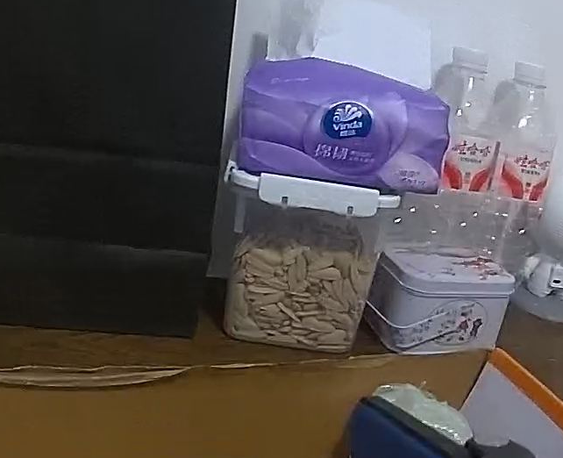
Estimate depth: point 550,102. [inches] approx. 23.8 in
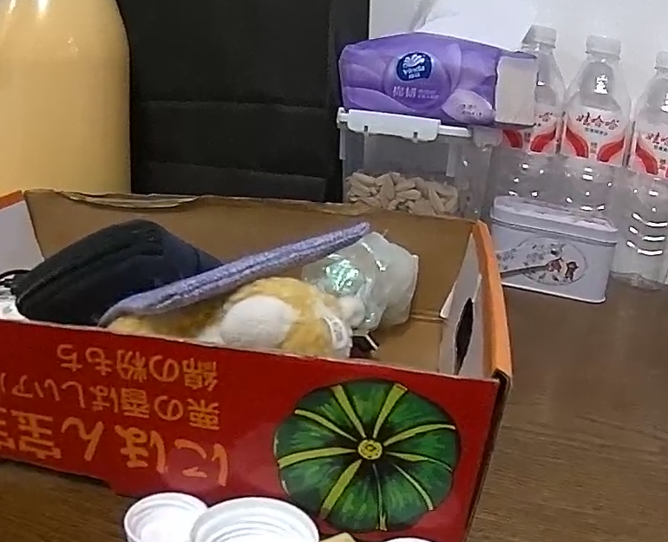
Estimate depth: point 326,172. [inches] approx. 22.1 in
